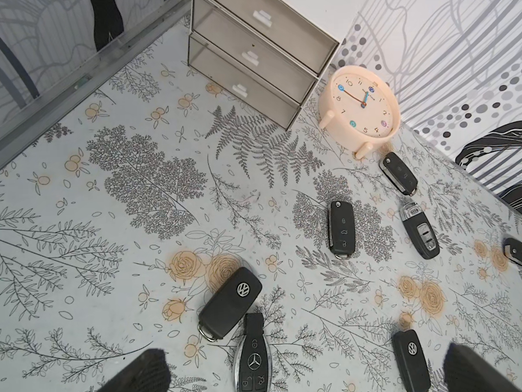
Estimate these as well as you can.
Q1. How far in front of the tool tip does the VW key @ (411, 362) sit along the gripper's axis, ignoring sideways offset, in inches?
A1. Around 6.1 inches

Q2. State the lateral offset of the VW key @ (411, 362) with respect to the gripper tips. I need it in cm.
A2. Right: 12.9 centimeters

